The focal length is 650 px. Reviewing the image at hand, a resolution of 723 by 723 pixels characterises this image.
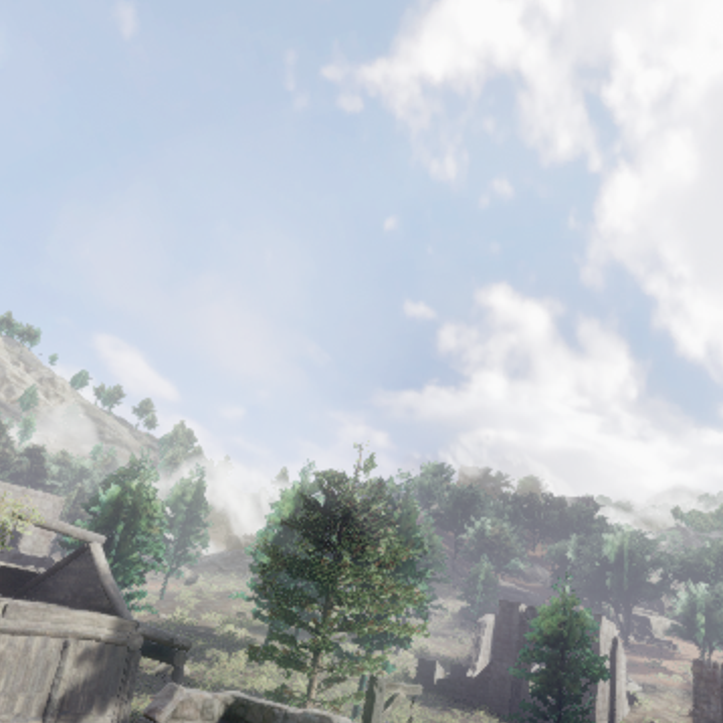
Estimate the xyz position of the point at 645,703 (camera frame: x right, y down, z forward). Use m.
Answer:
(20.43, 24.68, 43.66)

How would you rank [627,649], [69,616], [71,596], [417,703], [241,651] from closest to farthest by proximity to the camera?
1. [69,616]
2. [71,596]
3. [417,703]
4. [241,651]
5. [627,649]

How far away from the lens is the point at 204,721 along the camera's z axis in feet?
37.3

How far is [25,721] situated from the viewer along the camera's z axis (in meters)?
19.5

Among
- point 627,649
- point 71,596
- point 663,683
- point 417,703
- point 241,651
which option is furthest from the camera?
point 627,649

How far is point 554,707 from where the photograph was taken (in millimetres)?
24339

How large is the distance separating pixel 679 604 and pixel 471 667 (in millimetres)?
24290

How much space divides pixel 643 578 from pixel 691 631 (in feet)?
44.5

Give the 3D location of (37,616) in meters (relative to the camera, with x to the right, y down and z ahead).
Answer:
(-9.64, 7.83, 20.28)

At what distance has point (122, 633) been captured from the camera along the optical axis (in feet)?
72.6

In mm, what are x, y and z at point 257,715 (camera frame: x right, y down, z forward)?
(-1773, 6320, 11433)

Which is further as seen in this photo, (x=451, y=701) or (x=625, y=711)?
(x=625, y=711)

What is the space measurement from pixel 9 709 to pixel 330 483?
12087 millimetres

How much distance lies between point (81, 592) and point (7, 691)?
599 cm

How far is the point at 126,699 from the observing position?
21.8 metres

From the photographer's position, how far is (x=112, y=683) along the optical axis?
21635mm

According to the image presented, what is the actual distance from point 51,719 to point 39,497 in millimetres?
33204

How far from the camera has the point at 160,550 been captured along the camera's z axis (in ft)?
115

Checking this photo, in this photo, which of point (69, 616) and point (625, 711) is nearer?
point (69, 616)

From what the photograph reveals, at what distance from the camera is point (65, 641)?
20760 mm

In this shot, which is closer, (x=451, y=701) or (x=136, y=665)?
(x=136, y=665)

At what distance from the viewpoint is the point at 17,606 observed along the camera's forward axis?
65.4ft

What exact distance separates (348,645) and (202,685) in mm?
19555
